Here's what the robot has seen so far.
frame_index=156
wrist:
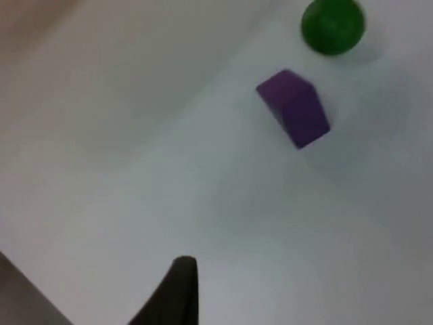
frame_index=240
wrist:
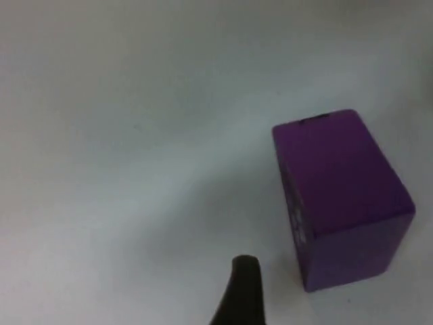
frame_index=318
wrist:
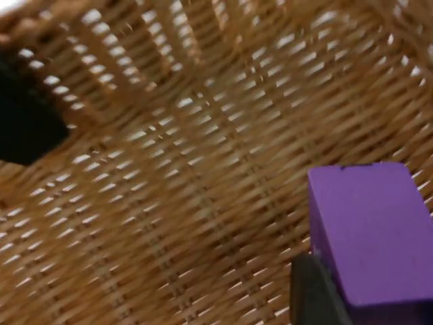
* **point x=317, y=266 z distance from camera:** 10.7 cm
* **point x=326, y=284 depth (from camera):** 9.7 cm
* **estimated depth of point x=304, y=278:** 10.1 cm
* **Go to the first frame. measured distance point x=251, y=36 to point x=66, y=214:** 19.4 cm
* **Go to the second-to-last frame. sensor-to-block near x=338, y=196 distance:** 12.1 cm
